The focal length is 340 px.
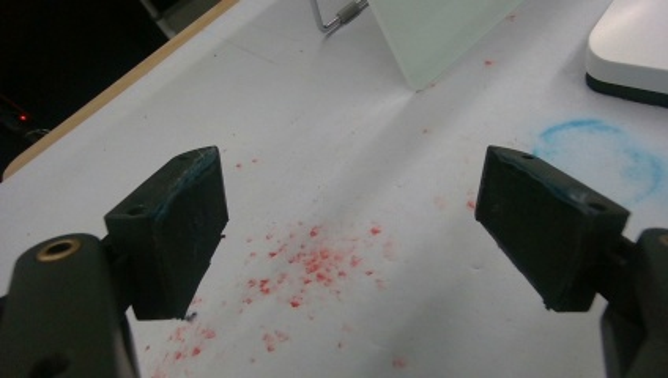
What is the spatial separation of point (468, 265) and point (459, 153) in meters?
0.060

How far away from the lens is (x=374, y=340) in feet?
0.443

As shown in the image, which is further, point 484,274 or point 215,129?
point 215,129

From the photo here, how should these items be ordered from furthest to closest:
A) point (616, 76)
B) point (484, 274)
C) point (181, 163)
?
1. point (616, 76)
2. point (484, 274)
3. point (181, 163)

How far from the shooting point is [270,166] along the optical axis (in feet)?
0.704

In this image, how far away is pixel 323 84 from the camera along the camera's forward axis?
24.4 cm

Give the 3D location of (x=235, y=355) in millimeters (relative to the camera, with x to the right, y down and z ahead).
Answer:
(-44, 74, 151)

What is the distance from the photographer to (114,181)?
263mm

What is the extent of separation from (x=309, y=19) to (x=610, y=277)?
0.304 m

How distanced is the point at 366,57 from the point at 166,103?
0.186 metres

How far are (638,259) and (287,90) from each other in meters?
0.230

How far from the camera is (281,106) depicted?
0.247 m

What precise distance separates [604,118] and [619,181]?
1.40 inches

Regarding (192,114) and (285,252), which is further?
(192,114)

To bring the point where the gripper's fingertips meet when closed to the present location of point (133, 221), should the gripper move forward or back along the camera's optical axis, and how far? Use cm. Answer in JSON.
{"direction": "back", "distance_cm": 3.9}

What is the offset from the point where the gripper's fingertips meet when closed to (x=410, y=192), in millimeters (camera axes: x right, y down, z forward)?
(33, 6, 62)

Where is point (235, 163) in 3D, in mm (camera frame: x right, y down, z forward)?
(-66, -18, 228)

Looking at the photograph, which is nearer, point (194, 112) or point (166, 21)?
point (194, 112)

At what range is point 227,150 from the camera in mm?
238

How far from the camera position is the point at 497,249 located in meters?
0.140

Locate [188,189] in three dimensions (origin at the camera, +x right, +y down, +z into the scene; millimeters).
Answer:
(-36, 0, 84)

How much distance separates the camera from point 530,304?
124 mm

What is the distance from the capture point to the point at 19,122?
53.91 inches

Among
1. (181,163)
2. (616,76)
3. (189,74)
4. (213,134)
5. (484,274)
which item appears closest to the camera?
(181,163)

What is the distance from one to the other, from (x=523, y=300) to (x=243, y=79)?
25.3 centimetres

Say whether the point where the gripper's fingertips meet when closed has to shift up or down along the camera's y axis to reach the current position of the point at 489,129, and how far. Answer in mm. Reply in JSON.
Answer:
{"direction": "up", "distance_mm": 26}

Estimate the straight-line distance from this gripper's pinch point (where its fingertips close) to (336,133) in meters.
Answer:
0.108
